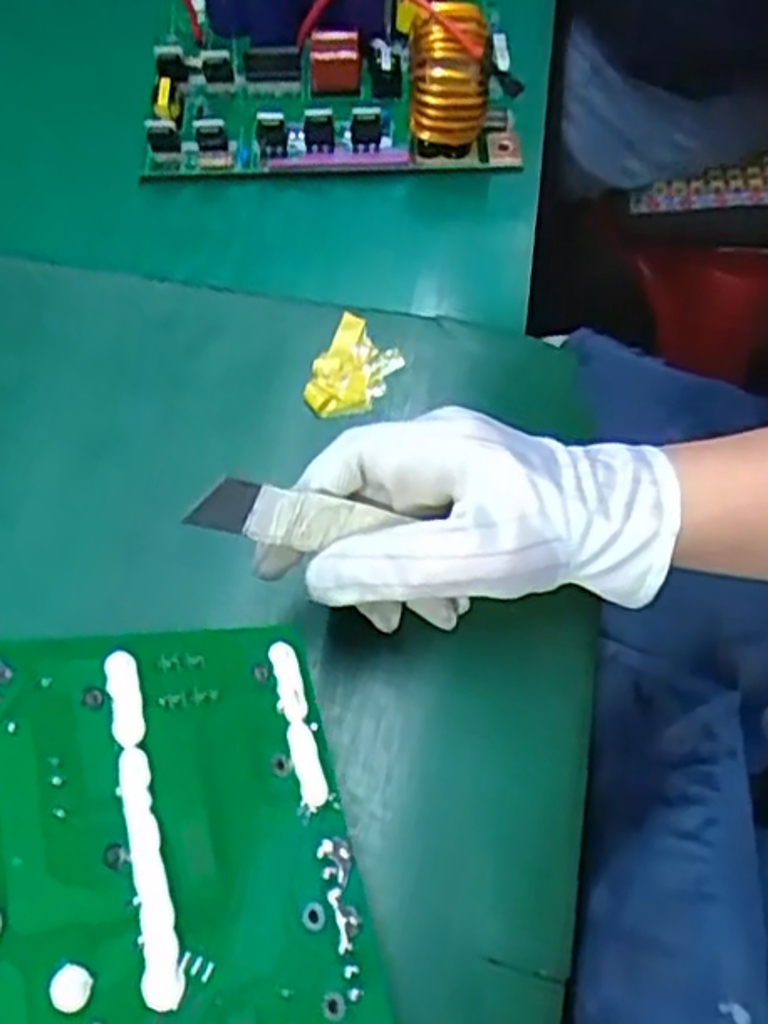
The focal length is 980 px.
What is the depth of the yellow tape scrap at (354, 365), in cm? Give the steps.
Opposite edges: (365, 319), (309, 409)
Actual span ≈ 4.8 cm
Span in the image = √((365 - 309)² + (409 - 319)²) = 106 px
Depth = focal length · actual span / span in the image = 980 · 4.8 / 106 = 44.4 cm
